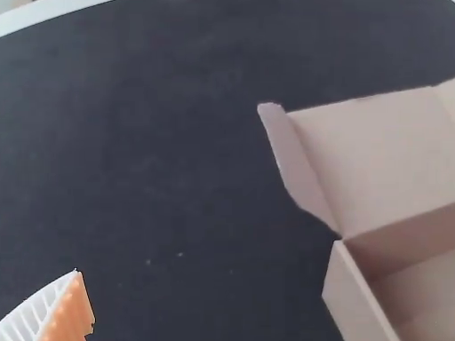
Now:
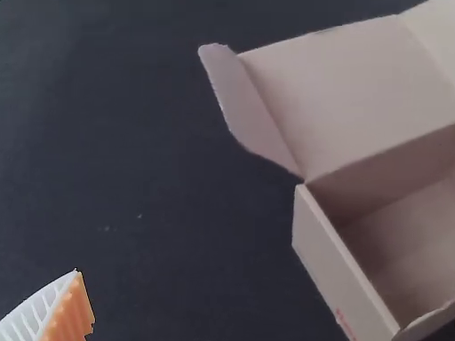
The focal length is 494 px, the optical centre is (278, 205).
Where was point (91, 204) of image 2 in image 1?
[132, 240]
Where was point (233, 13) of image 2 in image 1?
[277, 72]
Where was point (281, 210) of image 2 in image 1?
[313, 263]
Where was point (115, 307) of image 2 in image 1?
[150, 338]
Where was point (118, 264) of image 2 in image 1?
[156, 298]
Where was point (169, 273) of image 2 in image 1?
[204, 312]
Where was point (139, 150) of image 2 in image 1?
[183, 195]
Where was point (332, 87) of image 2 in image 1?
[372, 153]
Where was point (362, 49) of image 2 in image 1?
[400, 119]
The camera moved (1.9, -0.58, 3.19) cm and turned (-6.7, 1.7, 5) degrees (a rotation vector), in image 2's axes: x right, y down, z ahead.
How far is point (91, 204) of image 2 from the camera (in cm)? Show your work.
Same point in image 1: (132, 240)
Lens distortion: too large to triangulate
Depth by eye ≈ 43.1 cm
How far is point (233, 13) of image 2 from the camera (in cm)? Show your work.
Same point in image 1: (277, 72)
Lens distortion: too large to triangulate
Depth by eye ≈ 60.1 cm
